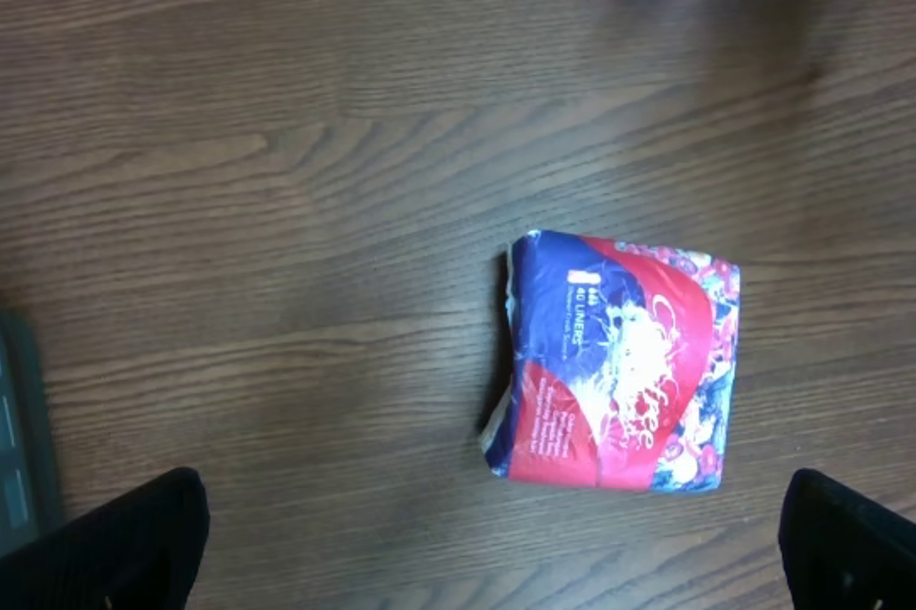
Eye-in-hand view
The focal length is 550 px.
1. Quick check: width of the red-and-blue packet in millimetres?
118 millimeters
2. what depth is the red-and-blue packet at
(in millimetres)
279 millimeters
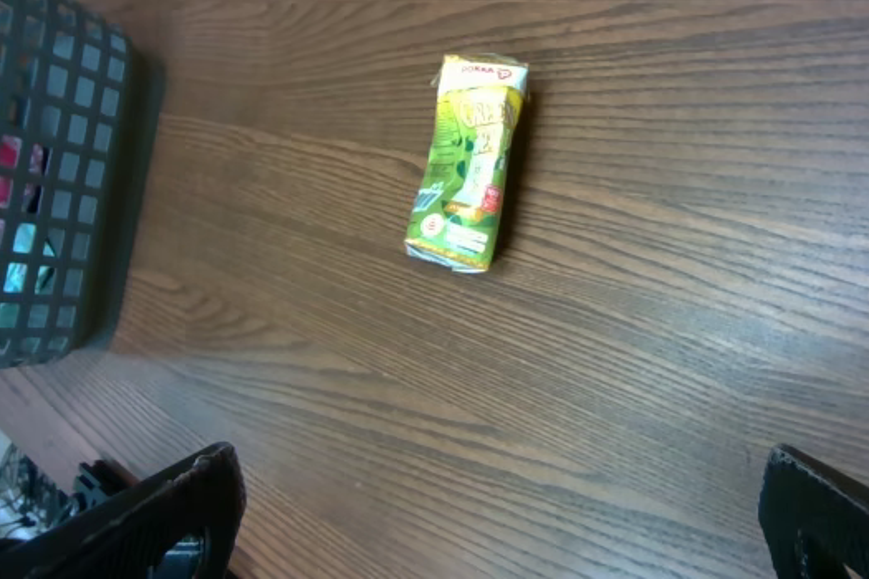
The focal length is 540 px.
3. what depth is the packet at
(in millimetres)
327 millimeters
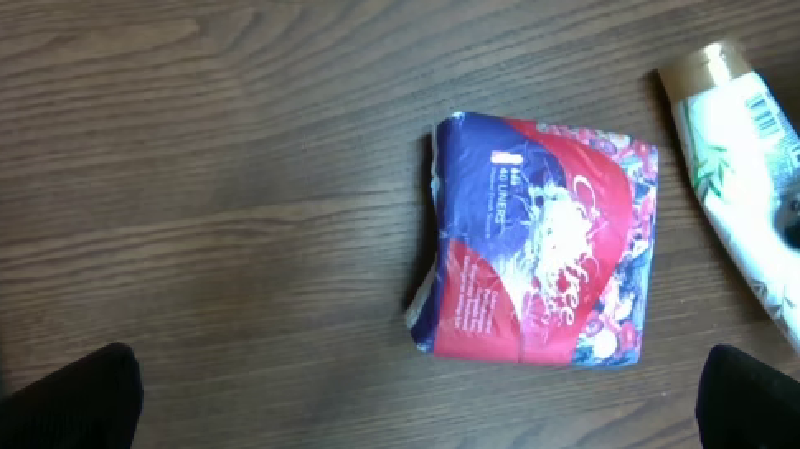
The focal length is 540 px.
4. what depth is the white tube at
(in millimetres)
314 millimeters
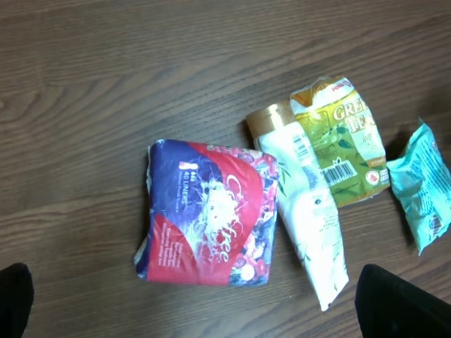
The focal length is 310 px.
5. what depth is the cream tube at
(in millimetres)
311 millimeters
